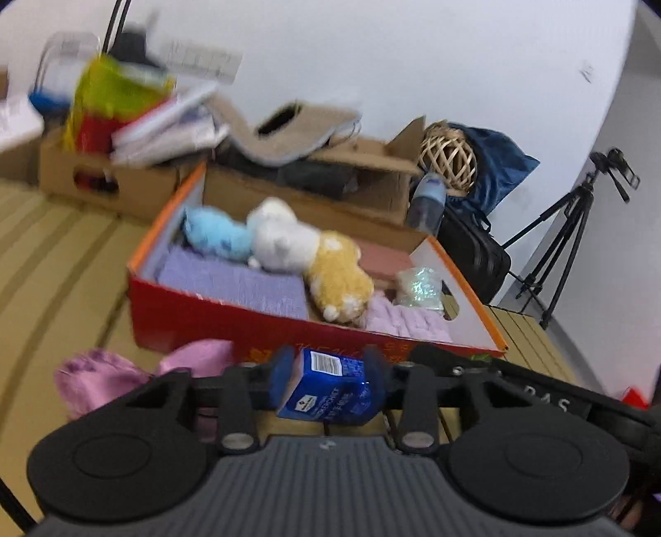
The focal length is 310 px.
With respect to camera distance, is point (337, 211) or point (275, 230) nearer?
point (275, 230)

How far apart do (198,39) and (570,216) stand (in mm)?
1289

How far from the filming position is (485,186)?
2.523 ft

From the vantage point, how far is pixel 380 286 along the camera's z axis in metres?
0.359

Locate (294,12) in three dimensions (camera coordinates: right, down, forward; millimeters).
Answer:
(-96, -735, 621)

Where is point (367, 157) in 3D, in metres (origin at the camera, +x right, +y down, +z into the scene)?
(0.068, -0.208, 0.511)

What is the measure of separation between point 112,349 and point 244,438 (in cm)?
19.1

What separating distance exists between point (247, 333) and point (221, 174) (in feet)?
0.757

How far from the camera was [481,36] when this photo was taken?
0.679 metres

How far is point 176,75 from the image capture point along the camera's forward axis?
67.9 centimetres

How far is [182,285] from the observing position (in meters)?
0.214

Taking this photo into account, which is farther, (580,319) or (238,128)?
(580,319)

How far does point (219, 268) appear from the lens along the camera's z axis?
264 millimetres

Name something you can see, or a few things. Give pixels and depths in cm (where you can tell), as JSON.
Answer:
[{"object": "pink cloth", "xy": [103, 375], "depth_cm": 11.9}, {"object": "red box", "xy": [215, 317], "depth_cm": 18.7}, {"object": "blue packet", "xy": [326, 388], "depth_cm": 18.1}, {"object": "slatted counter", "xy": [45, 264]}, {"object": "shiny bag", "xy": [419, 286], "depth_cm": 32.8}]

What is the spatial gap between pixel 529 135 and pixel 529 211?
0.331 m

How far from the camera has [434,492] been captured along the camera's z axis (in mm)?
43

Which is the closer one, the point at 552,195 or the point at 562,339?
the point at 552,195

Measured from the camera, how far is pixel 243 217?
0.376 metres
